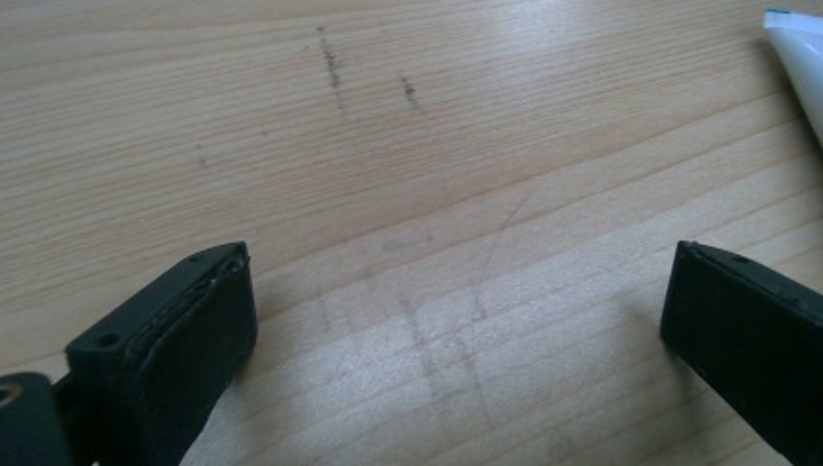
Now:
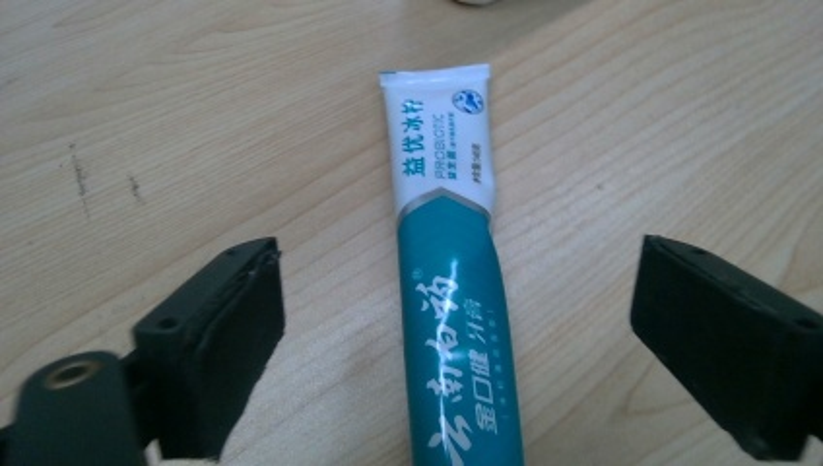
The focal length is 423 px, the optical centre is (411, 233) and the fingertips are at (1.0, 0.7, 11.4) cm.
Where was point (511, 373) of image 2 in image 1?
out of view
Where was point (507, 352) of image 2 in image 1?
out of view
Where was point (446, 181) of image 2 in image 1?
out of view
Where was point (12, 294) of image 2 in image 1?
[237, 194]
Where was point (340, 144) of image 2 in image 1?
[700, 92]
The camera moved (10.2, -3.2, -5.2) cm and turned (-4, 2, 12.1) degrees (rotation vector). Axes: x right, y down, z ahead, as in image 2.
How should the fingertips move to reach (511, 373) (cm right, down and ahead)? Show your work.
Same point in image 1: out of view, so can't triangulate
Depth ≈ 12.4 cm
Right of the camera = (x − centre x) × depth ÷ focal length = (511 − 411) × 12.4 ÷ 423 = 2.9 cm
Down from the camera = (y − centre y) × depth ÷ focal length = (373 − 233) × 12.4 ÷ 423 = 4.1 cm
From the fingertips = (right, down, depth) − fingertips = (2.9, 4.1, 12.4) − (1.0, 0.7, 11.4) = (1.9, 3.4, 1.0) cm
Between the fingers? no
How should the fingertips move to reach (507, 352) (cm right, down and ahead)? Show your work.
Same point in image 1: out of view, so can't triangulate
Depth ≈ 12.6 cm
Right of the camera = (x − centre x) × depth ÷ focal length = (507 − 411) × 12.6 ÷ 423 = 2.9 cm
Down from the camera = (y − centre y) × depth ÷ focal length = (352 − 233) × 12.6 ÷ 423 = 3.5 cm
From the fingertips = (right, down, depth) − fingertips = (2.9, 3.5, 12.6) − (1.0, 0.7, 11.4) = (1.9, 2.8, 1.2) cm
Between the fingers? no
